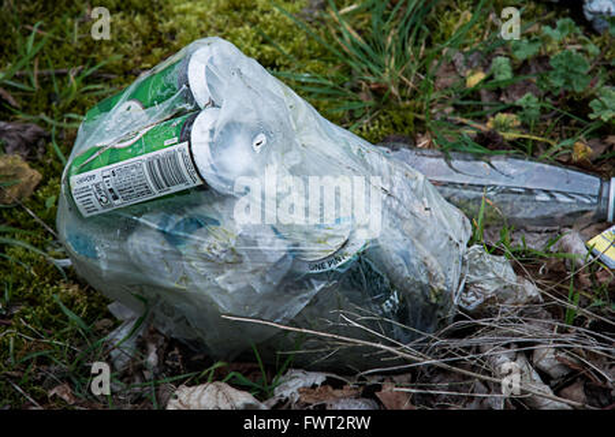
Seen from the camera, the green beer can at (138, 165) lies at a depth of 0.683 metres.
The distance from the green beer can at (138, 165) to pixel (582, 150) is 0.507 metres.
The camera sees the discarded packaging at (254, 219) at a depth of 0.690 metres.
